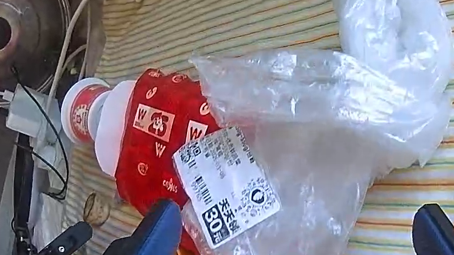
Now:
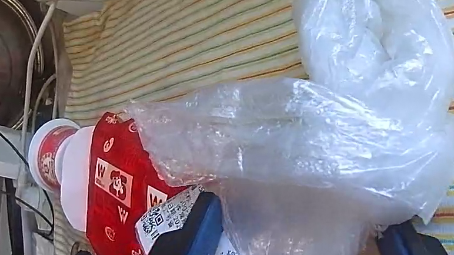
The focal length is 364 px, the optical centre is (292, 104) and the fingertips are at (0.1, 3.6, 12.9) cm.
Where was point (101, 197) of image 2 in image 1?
[138, 137]
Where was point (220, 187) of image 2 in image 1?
[256, 128]
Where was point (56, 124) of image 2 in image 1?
[91, 82]
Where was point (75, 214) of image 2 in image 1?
[107, 155]
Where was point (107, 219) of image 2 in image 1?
[141, 155]
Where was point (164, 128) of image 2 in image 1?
[226, 79]
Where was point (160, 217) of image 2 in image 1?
[198, 149]
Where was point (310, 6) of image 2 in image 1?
[351, 1]
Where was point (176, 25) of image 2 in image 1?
[214, 5]
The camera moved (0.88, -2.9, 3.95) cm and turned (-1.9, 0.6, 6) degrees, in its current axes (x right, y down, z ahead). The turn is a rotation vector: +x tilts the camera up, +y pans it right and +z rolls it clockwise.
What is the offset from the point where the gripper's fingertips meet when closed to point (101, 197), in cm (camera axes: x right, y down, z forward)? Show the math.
Match in image 1: (138, 137)
Lens distortion: too large to triangulate
Depth ~ 18.7 cm
Right of the camera ~ -11.2 cm
Down from the camera ~ 5.5 cm
From the fingertips = (right, down, depth) - fingertips = (-11.2, 5.5, 18.7) - (0.1, 3.6, 12.9) = (-11.3, 1.9, 5.8) cm
Between the fingers? no
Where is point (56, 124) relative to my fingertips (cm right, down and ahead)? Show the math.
Match in image 1: (91, 82)
Lens distortion: too large to triangulate
Depth ~ 27.0 cm
Right of the camera ~ -20.7 cm
Down from the camera ~ 1.7 cm
From the fingertips = (right, down, depth) - fingertips = (-20.7, 1.7, 27.0) - (0.1, 3.6, 12.9) = (-20.8, -1.9, 14.1) cm
Between the fingers? no
